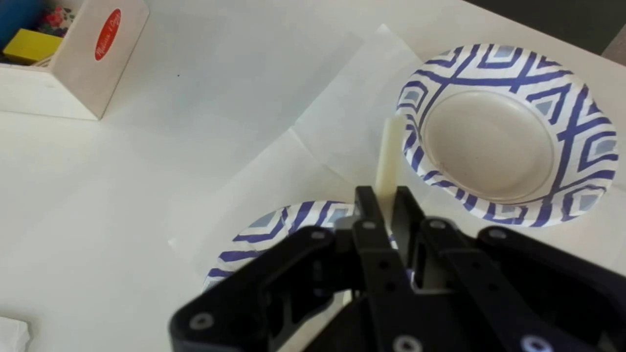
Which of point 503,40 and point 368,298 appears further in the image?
point 503,40

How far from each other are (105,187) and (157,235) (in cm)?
6.3

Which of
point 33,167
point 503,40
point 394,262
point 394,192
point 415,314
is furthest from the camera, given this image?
point 503,40

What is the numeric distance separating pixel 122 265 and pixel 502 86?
33.2 centimetres

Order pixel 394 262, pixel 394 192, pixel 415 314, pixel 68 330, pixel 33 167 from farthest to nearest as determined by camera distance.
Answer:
1. pixel 33 167
2. pixel 68 330
3. pixel 394 192
4. pixel 394 262
5. pixel 415 314

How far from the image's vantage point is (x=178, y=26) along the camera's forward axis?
1.151 feet

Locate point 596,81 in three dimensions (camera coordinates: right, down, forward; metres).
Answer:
(0.245, -0.084, 0.313)

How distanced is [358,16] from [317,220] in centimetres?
22.1

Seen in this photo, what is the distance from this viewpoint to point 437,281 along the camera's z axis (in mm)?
109

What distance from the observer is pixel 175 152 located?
0.295 meters

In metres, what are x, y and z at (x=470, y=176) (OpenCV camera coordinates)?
(0.121, -0.001, 0.280)

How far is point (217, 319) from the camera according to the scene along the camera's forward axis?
0.084 m

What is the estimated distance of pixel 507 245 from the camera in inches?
4.49

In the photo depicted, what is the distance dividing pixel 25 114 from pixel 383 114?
31.0cm

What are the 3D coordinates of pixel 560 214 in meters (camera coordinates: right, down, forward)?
(0.155, 0.023, 0.228)

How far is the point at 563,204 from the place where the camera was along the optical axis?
231mm

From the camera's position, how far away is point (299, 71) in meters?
0.326

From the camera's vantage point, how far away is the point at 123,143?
300 millimetres

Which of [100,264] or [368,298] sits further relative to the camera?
[100,264]

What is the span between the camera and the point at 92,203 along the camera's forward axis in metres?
0.279

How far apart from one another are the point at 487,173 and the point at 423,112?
0.227 ft

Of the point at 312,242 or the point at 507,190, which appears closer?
the point at 312,242

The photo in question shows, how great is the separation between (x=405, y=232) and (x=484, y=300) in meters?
0.061
